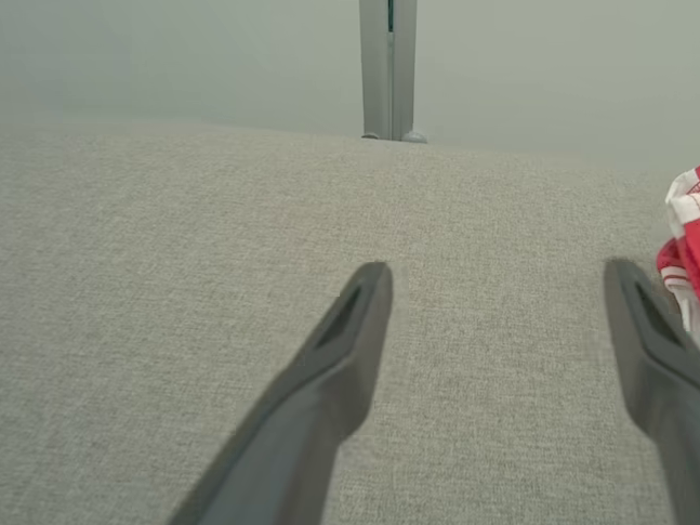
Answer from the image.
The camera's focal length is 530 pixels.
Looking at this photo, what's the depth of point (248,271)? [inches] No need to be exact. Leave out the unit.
12
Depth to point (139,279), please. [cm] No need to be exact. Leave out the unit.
30
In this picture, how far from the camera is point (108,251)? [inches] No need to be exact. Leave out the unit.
13
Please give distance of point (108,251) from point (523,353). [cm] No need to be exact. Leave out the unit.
23
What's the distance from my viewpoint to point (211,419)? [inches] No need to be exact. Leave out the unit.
9
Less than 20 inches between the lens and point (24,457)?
yes
